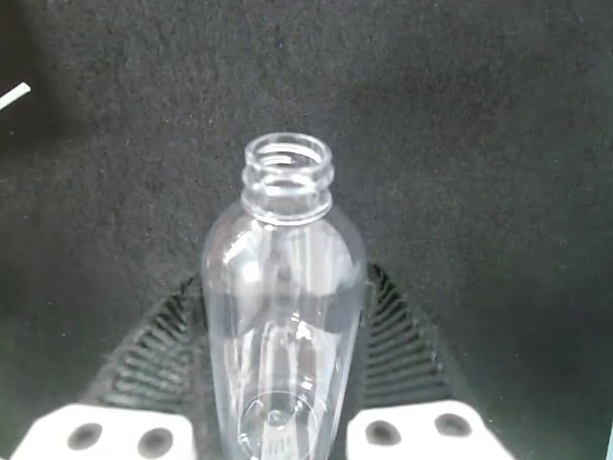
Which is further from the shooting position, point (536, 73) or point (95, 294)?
point (95, 294)

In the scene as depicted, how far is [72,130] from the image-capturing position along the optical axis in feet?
0.650

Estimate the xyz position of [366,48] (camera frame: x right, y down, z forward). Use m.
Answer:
(0.027, -0.074, 0.182)

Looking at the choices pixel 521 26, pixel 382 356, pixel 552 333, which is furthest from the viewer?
pixel 552 333

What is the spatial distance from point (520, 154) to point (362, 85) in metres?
0.074

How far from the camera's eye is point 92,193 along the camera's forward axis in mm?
203

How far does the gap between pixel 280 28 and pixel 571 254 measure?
0.529ft

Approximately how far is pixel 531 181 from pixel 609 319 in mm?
76

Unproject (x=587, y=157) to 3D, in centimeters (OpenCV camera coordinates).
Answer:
(12.1, -2.9, 18.5)

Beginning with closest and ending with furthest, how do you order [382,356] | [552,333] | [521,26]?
1. [382,356]
2. [521,26]
3. [552,333]

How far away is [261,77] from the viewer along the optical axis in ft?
0.615

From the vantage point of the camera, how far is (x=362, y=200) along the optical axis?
0.195m

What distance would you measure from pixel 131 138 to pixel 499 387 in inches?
8.26

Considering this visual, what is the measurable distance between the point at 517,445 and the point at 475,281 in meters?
0.090

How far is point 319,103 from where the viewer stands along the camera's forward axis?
18.8 centimetres

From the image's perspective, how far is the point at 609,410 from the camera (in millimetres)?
210

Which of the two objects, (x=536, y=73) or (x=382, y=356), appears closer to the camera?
(x=382, y=356)

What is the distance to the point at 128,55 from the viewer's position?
0.190m

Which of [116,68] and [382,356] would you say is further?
[116,68]

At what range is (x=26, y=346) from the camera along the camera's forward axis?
0.223m

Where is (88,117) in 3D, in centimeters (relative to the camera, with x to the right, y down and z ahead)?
(-9.6, -4.9, 19.6)

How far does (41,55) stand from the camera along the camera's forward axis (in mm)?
193

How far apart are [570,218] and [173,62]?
185 mm
